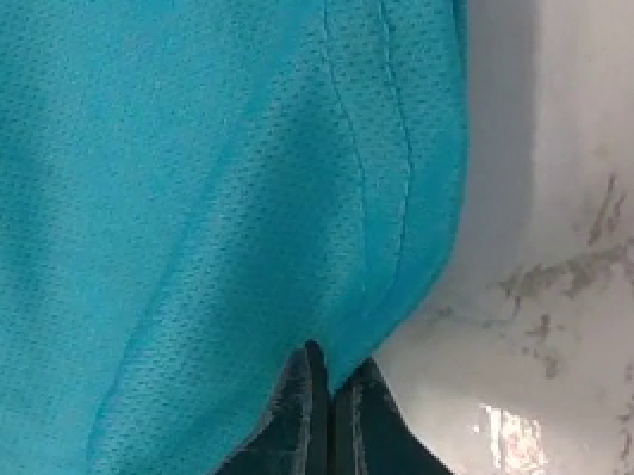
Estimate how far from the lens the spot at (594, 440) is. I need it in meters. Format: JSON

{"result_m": 0.142}

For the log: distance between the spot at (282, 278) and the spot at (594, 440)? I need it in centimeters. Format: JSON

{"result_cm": 5.5}

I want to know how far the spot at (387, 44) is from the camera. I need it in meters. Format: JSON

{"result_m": 0.134}

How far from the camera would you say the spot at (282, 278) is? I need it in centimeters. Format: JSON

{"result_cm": 14.9}

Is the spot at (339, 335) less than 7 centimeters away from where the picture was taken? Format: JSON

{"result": false}

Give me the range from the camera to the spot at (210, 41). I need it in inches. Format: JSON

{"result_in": 5.9}

